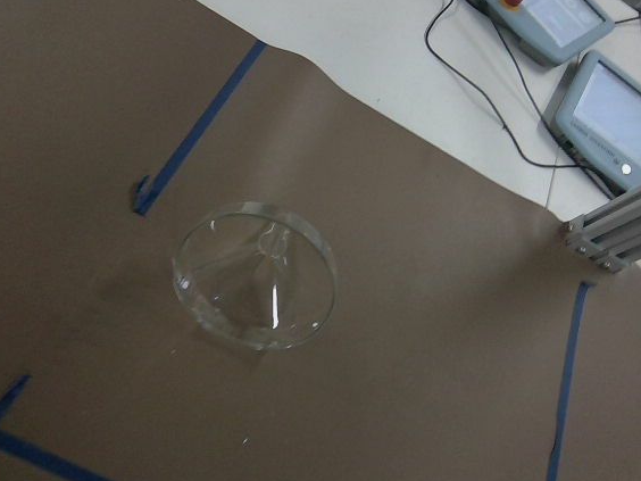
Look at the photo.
Taking depth into account, the point at (446, 10) and the point at (266, 334) are 62.1 cm apart.
The estimated depth of the point at (404, 181) from the camera is 50.2 cm.
The point at (274, 423) and the point at (72, 57) are 33.3 cm apart.
